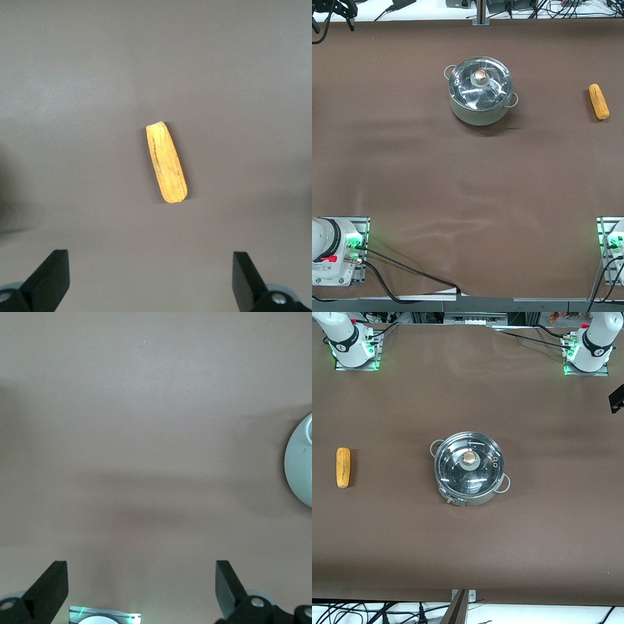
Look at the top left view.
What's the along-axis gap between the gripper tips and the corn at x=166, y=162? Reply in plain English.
13.8 inches ahead.
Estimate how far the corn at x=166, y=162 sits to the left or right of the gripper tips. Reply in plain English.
0.2 inches to the right.
